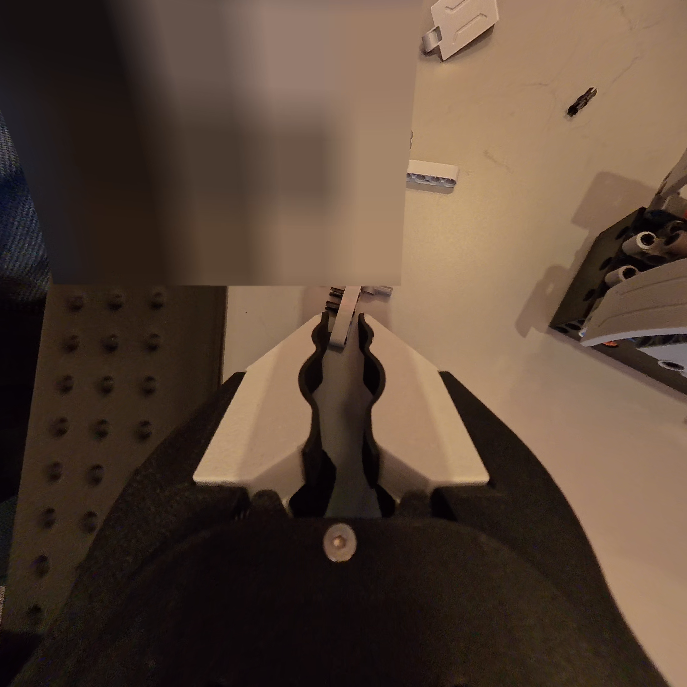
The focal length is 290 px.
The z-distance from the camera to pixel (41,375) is 5.9 inches.
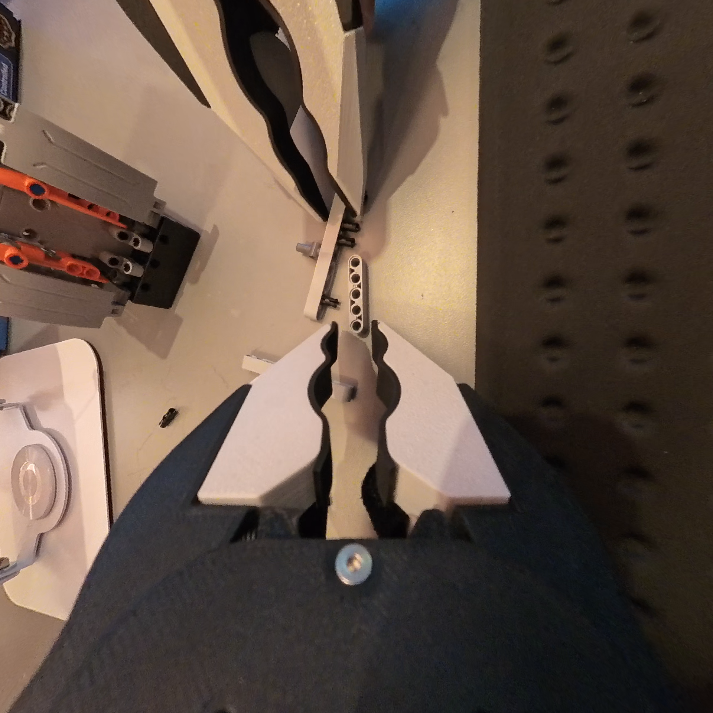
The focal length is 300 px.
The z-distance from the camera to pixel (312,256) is 6.4 inches.
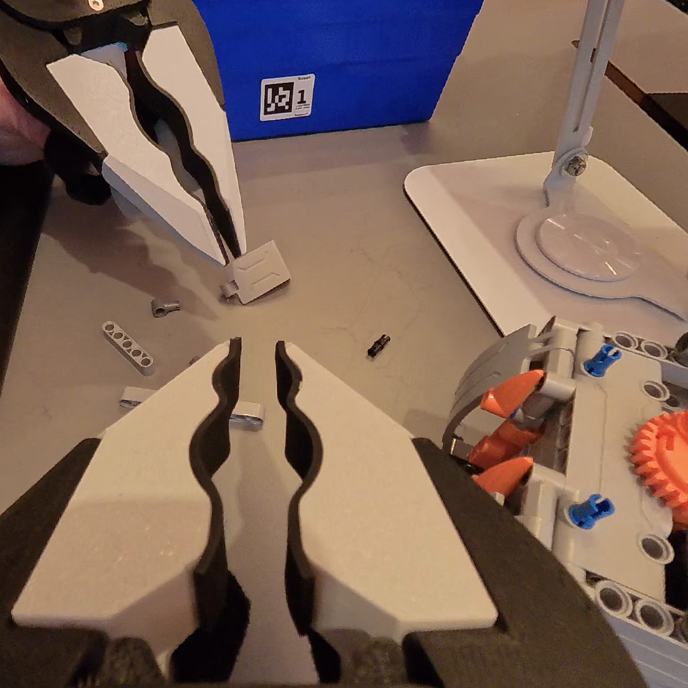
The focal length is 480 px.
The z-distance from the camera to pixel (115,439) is 3.3 inches.
